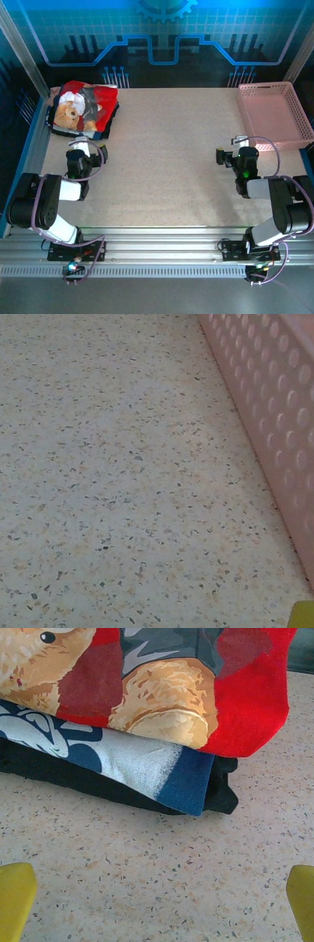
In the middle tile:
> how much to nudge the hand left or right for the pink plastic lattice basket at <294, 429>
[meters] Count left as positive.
-0.093
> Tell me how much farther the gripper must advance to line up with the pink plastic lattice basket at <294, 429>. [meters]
0.106
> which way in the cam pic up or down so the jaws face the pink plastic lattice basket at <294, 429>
up
